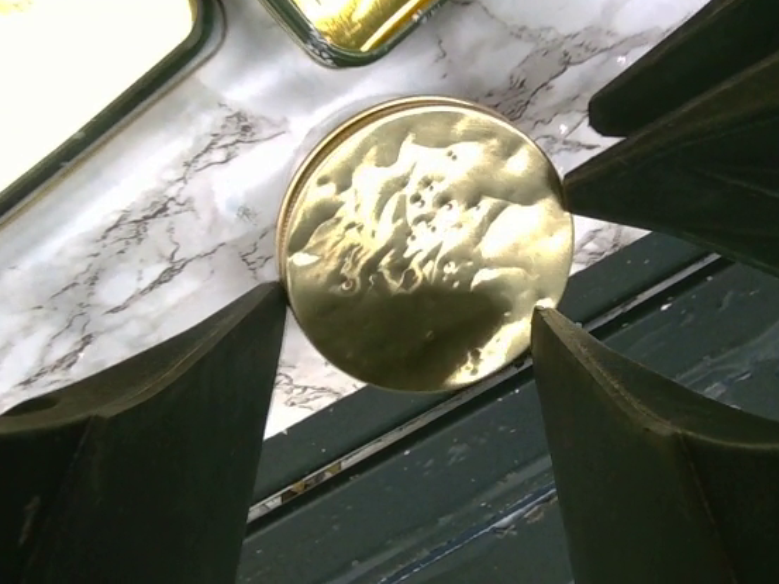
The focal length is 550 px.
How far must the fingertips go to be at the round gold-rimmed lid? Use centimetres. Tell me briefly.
2.8 centimetres from the fingertips.
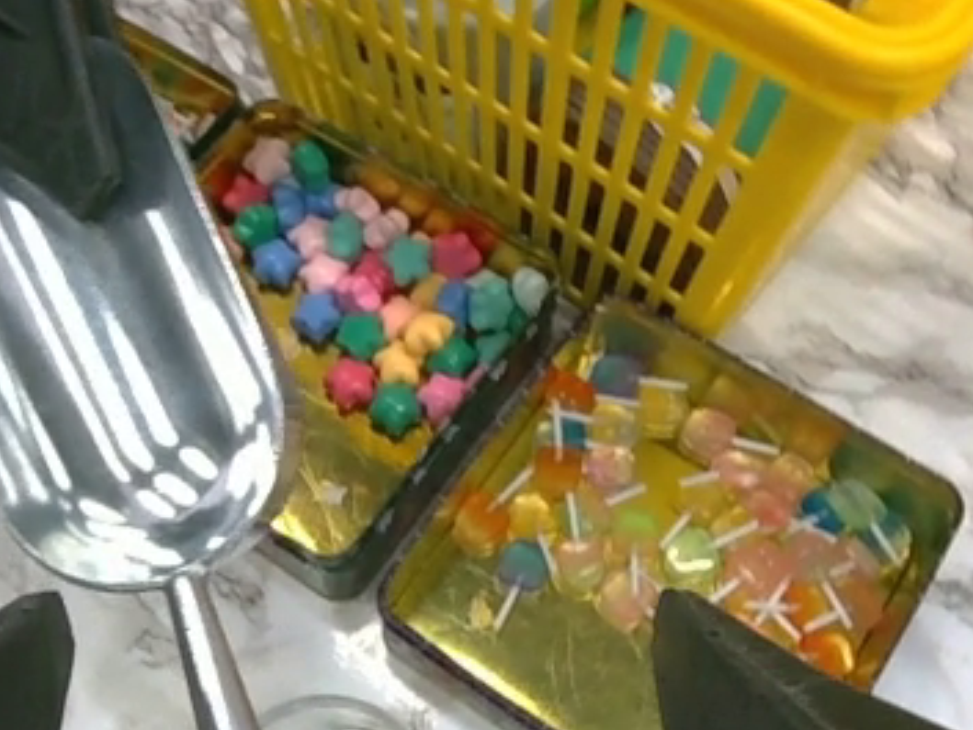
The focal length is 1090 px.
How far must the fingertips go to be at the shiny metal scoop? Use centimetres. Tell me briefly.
8.9 centimetres from the fingertips.
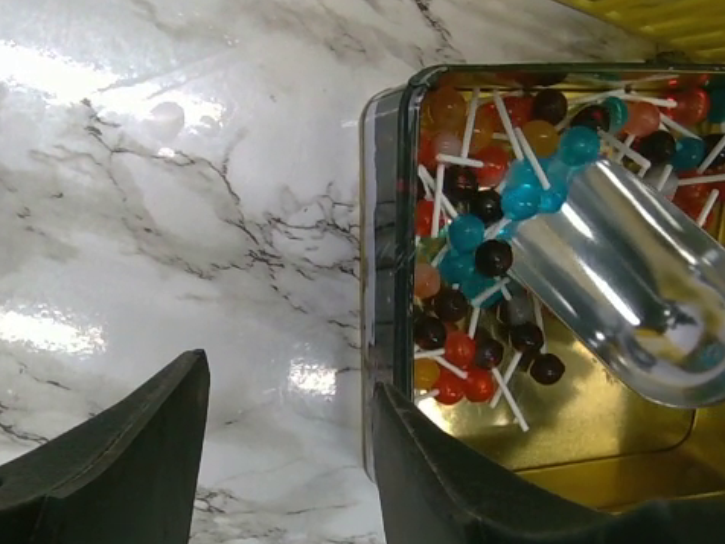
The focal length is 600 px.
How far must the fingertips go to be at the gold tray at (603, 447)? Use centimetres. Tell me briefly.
20.7 centimetres from the fingertips.
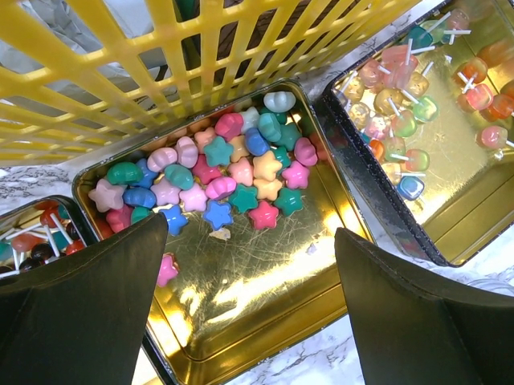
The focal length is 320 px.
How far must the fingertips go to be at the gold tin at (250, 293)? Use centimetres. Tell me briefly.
13.1 centimetres from the fingertips.
